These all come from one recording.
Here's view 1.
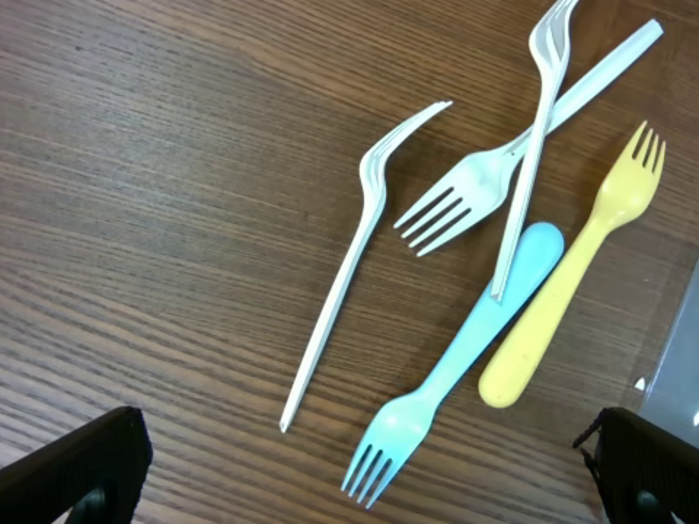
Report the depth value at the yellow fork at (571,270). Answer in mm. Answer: about 224 millimetres
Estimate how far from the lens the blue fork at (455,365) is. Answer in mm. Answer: about 220 millimetres
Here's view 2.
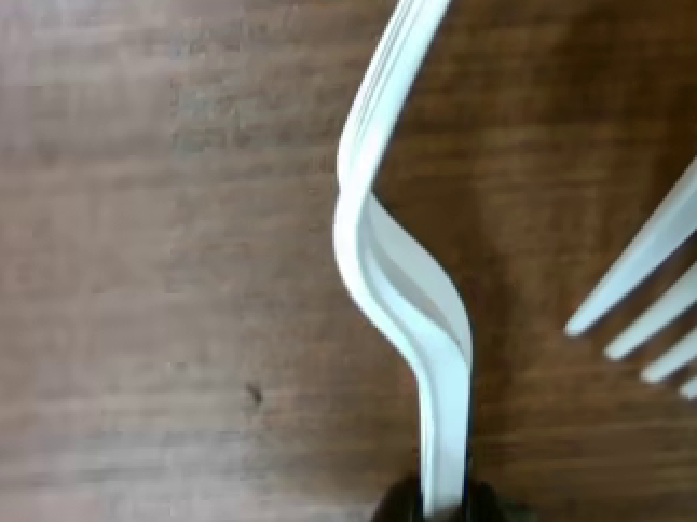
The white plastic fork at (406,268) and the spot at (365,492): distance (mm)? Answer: about 33 millimetres
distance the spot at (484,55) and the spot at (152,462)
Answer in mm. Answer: about 69 millimetres
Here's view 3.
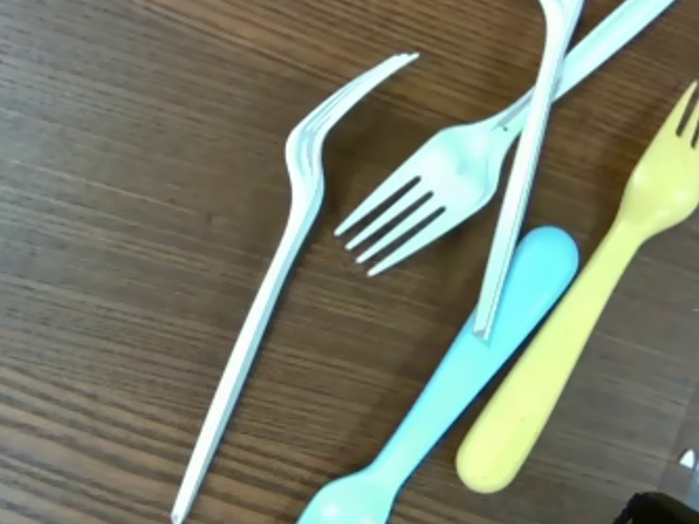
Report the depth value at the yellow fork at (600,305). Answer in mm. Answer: about 236 millimetres
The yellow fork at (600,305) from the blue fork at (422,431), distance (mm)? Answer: about 75 millimetres
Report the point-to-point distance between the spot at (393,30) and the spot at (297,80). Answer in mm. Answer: about 37 millimetres
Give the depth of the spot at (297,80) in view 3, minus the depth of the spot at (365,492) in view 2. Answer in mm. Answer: 127 millimetres
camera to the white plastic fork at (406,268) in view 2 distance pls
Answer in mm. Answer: about 86 millimetres
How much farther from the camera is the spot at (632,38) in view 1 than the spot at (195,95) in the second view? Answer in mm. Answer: 141 millimetres
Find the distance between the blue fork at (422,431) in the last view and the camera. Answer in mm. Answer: about 223 millimetres
